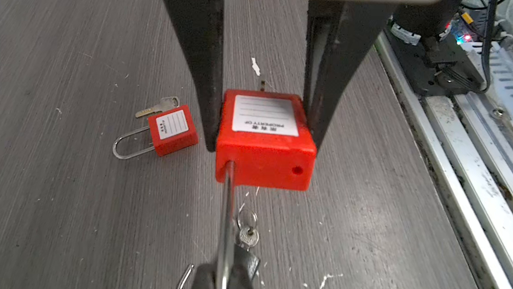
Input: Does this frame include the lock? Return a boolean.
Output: True
